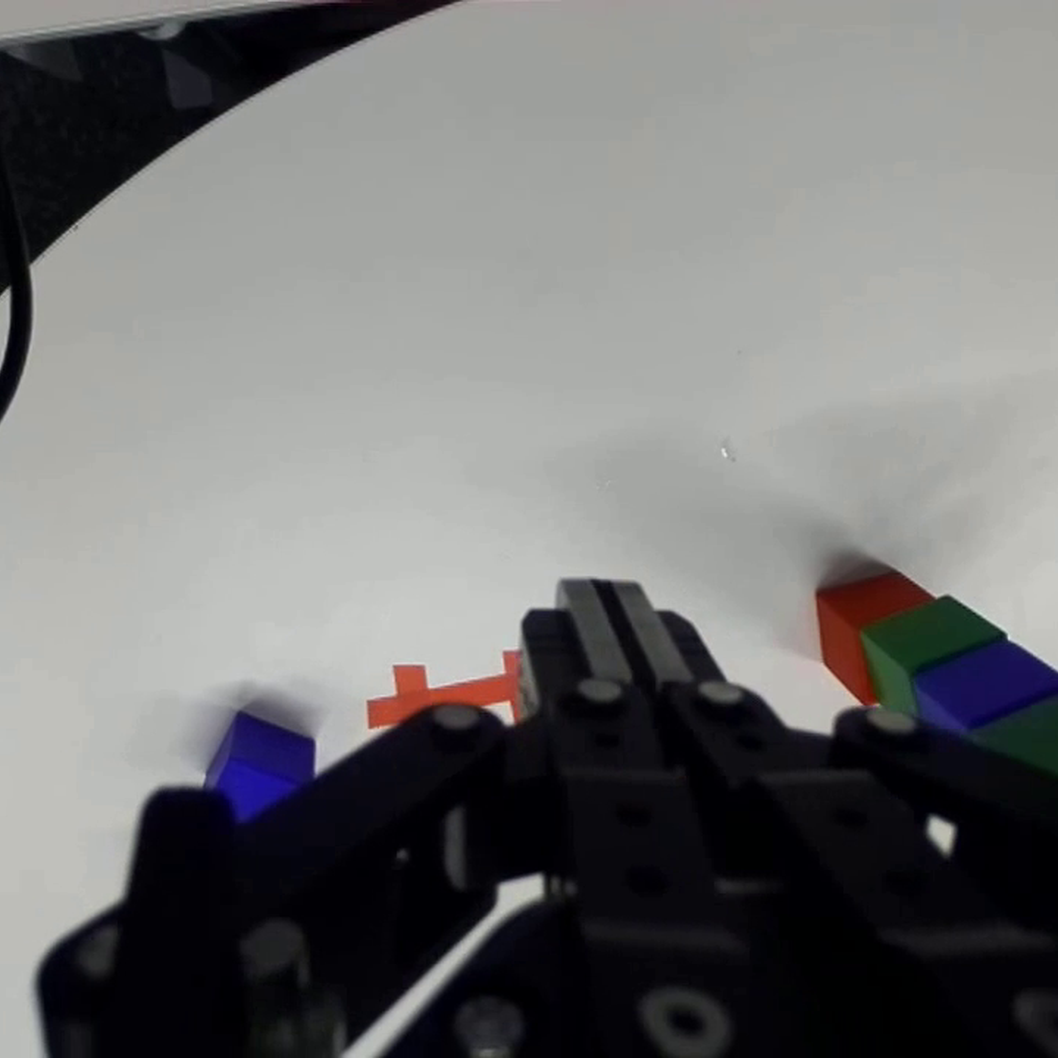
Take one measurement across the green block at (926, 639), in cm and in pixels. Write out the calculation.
Physical size ≈ 5.9 cm
Edge pixels: (873, 685), (964, 607)
Size in the image = √((964 - 873)² + (685 - 607)²) = 120 px
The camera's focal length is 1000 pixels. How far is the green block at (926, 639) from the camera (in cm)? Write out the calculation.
Depth = focal length × physical size / size in the image = 1000 × 5.9 / 120 = 49.2 cm
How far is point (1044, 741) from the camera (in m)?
0.411
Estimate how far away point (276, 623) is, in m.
0.563
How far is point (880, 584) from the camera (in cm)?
56.6
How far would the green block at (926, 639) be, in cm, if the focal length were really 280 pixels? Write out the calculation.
Depth = focal length × physical size / size in the image = 280 × 5.9 / 120 = 13.8 cm
